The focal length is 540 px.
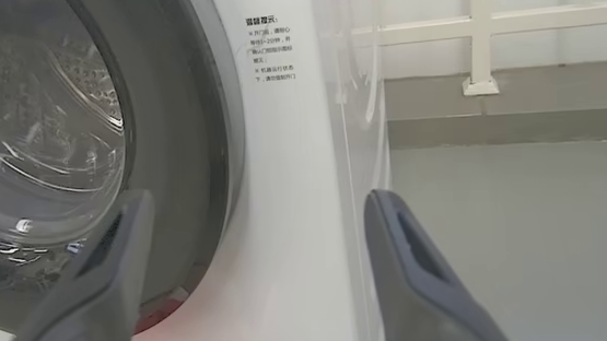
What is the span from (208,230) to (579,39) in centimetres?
102.0

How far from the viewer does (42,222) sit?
1.645 feet

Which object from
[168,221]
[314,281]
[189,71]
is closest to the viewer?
[189,71]

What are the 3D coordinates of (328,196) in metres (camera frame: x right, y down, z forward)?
(0.018, 0.018, 0.396)

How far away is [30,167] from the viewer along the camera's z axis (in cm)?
47.4

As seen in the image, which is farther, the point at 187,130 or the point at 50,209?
the point at 50,209

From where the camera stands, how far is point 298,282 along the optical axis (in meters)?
0.442

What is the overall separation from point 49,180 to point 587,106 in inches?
37.15

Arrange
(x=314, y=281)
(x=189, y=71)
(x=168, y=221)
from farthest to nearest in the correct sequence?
(x=314, y=281), (x=168, y=221), (x=189, y=71)

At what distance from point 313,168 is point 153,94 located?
0.125 meters

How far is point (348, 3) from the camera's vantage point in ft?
1.457

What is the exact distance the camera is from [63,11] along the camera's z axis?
1.194 feet

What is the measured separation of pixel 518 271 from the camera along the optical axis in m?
0.809

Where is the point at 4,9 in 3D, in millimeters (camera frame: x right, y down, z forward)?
(-231, -124, 380)

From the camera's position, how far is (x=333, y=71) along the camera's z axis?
14.86 inches

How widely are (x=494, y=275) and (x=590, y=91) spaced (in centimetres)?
49.1

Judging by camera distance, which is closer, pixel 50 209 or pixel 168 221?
pixel 168 221

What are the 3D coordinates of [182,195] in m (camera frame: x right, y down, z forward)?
(-0.084, 0.018, 0.368)

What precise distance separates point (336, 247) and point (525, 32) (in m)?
0.894

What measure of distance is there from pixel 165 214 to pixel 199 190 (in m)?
0.038

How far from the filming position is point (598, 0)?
1038 millimetres

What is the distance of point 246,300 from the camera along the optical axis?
1.517 ft
